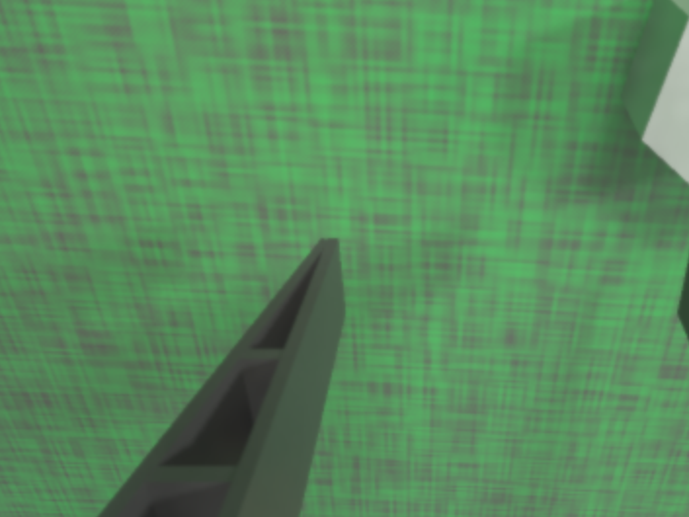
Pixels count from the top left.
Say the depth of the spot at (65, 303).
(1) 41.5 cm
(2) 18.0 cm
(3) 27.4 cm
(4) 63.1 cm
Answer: 2
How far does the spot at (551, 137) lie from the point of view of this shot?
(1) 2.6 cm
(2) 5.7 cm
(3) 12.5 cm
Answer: 3
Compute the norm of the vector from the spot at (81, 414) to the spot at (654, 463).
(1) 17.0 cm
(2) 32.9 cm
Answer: 1
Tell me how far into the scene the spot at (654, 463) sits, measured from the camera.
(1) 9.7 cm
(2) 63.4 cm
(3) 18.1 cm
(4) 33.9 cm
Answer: 3
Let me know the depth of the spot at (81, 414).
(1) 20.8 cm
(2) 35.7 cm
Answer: 1
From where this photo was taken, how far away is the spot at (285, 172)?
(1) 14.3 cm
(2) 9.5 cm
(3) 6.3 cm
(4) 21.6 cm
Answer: 1
